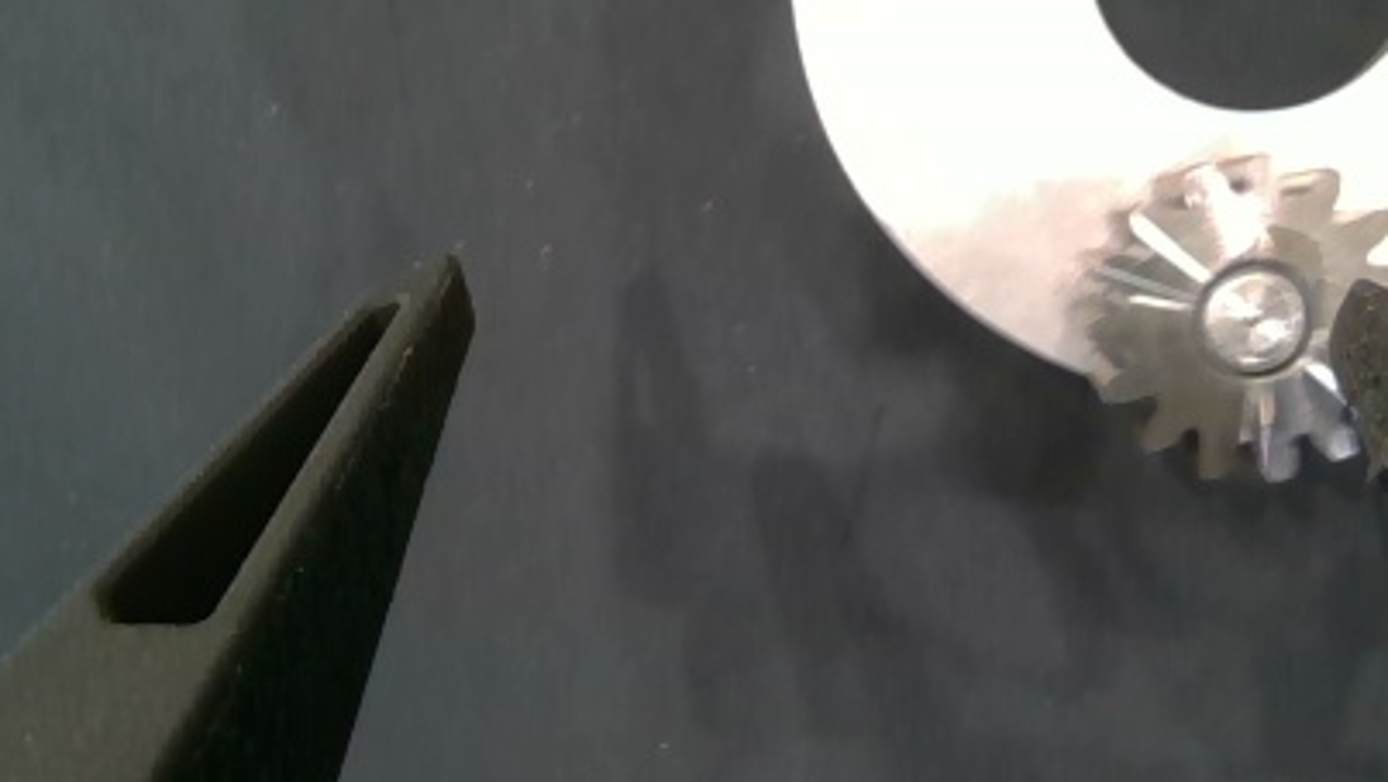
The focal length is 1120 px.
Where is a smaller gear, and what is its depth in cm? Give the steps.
Position in the image: (1217, 284)
Edges: (1192, 439), (1294, 172)
Apparent size = sqrt((1294 - 1192)^2 + (439 - 172)^2) = 286 px
True size ≈ 3.9 cm
Depth = focal length * true size / apparent size = 1120 * 3.9 / 286 = 15.3 cm
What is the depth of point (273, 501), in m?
0.09
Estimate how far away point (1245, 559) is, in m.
0.18
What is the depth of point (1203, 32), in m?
0.17
